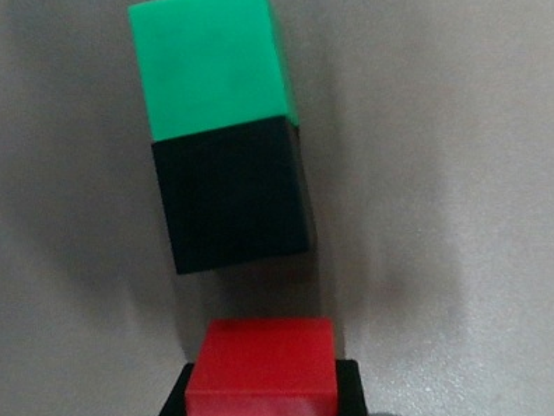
Range to point column 423, row 310? Answer in centimetres. Answer: 16.7 cm.
What's nearer the camera in this picture, point column 493, row 74 or point column 262, row 53? Answer: Point column 262, row 53.
In this picture, how far from the camera is point column 430, row 262? Answer in centimetres. Answer: 16.6 cm.
How far away from the viewer does point column 21, row 314 sit? Answer in centimetres. Answer: 18.2 cm.
How far is point column 493, row 74 to point column 21, row 314? Answer in centimetres. Answer: 16.8 cm.
Camera distance of point column 312, row 271? Answer in centimetres. Answer: 16.9 cm.
Give me the depth of point column 62, row 203. Answer in centimetres. Answer: 17.7 cm.
